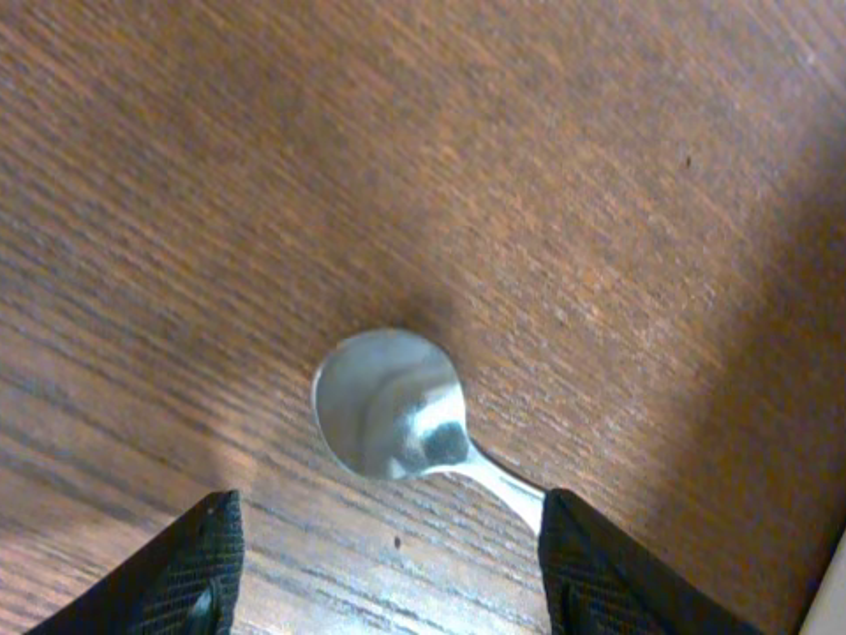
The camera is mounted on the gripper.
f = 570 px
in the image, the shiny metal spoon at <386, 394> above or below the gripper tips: above
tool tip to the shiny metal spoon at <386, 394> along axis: 0.023 meters
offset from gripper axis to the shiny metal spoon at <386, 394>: left by 0.001 meters; up by 0.010 meters
